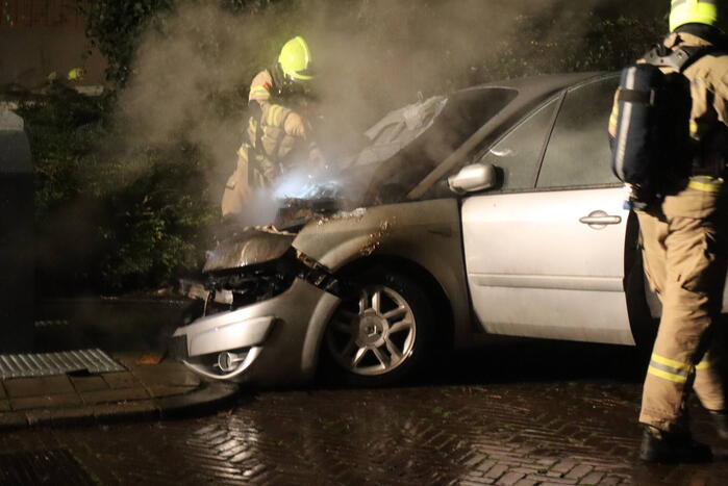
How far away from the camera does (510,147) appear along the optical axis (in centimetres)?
599

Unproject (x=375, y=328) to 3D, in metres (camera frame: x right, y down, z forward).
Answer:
(0.06, 0.46, 5.96)

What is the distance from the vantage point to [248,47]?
10.2 m

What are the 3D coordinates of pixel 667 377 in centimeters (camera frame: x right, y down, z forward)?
(123, 55, 448)

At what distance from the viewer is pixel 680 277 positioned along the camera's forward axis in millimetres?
4465

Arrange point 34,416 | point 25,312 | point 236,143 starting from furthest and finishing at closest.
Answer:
1. point 236,143
2. point 25,312
3. point 34,416

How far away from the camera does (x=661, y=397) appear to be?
4.49 metres

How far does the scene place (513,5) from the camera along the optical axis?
8.64 metres

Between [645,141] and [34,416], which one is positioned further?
[34,416]

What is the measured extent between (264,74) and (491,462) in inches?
147

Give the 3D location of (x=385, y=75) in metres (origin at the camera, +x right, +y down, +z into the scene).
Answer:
(0.17, -1.33, 8.76)

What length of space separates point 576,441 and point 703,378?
67 cm

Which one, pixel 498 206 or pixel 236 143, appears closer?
pixel 498 206

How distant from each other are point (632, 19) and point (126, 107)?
203 inches

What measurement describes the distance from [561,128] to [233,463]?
2.53m

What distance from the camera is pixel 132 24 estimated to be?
37.3 ft

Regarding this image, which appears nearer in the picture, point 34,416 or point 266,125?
point 34,416

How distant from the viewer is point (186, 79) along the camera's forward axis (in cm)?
1007

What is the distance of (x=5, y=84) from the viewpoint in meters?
15.8

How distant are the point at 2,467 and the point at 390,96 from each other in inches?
191

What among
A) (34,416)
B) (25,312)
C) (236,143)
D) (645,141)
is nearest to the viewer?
(645,141)

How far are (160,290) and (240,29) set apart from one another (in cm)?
251

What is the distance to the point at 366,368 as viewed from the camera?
235 inches
